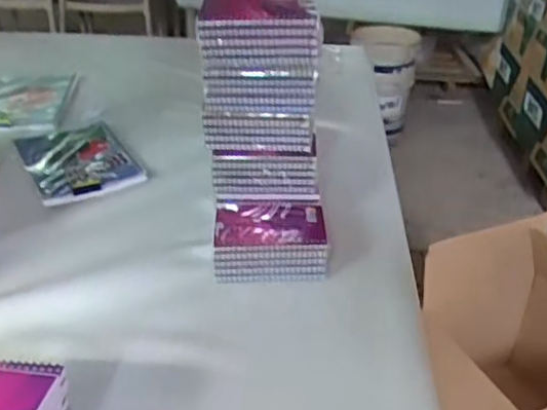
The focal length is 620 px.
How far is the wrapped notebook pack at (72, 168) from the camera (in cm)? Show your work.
Edge pixels: (13, 141), (147, 178)
Actual span ≈ 22.2 cm
Span in the image = √((147 - 13)² + (178 - 141)²) = 139 px
Depth = focal length × actual span / span in the image = 620 × 22.2 / 139 = 99.0 cm
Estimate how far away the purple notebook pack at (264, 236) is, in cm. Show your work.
Edge pixels: (213, 241), (328, 241)
Actual span ≈ 14.3 cm
Span in the image = 328 - 213 = 115 px
Depth = focal length × actual span / span in the image = 620 × 14.3 / 115 = 77.1 cm
